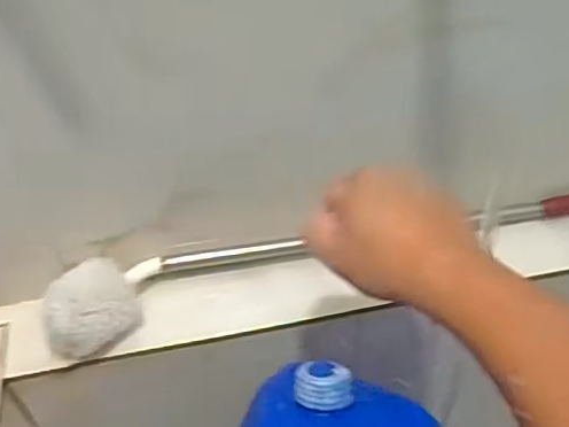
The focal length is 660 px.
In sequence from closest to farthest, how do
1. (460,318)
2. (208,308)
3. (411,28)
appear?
(460,318) → (411,28) → (208,308)

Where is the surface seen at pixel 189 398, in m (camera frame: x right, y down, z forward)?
(-0.119, 0.233, 0.844)

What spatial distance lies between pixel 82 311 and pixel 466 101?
49.7 cm

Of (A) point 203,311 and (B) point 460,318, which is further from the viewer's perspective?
(A) point 203,311

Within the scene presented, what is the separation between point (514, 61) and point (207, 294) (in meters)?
0.431

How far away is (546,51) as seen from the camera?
717 mm

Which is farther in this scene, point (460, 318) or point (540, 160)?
point (540, 160)

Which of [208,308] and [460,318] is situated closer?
[460,318]

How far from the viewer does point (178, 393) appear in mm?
838

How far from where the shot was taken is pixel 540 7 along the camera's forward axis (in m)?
0.713

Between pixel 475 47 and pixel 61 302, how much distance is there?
20.87 inches

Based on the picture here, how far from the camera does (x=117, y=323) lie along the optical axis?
0.588 m

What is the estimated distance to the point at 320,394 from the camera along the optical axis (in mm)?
460

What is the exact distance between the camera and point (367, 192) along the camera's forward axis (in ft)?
1.356

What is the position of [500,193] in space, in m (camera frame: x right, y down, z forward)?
(0.260, -0.024, 0.786)

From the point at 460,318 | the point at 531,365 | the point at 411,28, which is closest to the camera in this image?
the point at 531,365

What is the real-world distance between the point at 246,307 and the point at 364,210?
0.292 metres

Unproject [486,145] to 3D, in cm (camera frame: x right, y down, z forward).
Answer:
(24.4, -8.2, 78.8)

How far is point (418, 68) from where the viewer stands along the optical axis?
55.8 cm

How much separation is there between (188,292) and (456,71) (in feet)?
1.336

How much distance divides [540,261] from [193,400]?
45.9 centimetres

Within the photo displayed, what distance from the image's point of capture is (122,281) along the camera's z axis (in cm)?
60.0

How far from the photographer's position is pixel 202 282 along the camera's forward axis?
66.8cm
